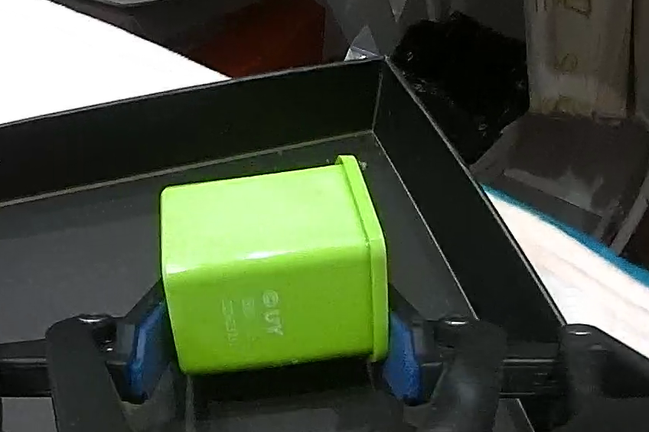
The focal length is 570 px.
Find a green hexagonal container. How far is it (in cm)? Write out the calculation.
Position in the image: (275, 271)
Endpoints: (162, 273), (385, 255)
Size in the image = √((385 − 162)² + (273 − 255)²) = 224 px
True size ≈ 4.3 cm
Distance = focal length × true size / size in the image = 570 × 4.3 / 224 = 10.9 cm
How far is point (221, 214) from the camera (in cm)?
11.8
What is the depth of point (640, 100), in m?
0.433
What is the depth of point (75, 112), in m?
0.181
